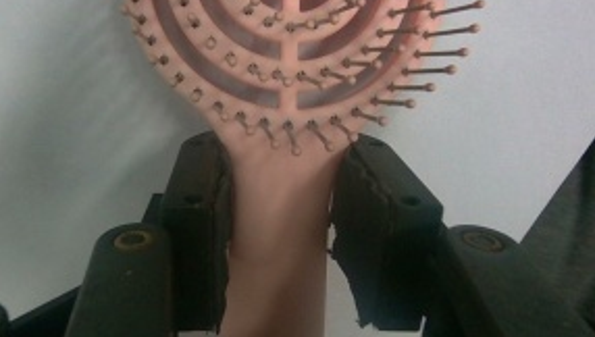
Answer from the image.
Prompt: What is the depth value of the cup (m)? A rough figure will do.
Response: I can't spot any cup.

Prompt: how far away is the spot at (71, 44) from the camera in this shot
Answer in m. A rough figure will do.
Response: The depth is 0.10 m.

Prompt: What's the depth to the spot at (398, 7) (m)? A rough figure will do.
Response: About 0.08 m from the camera.

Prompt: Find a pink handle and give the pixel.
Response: (277, 256)

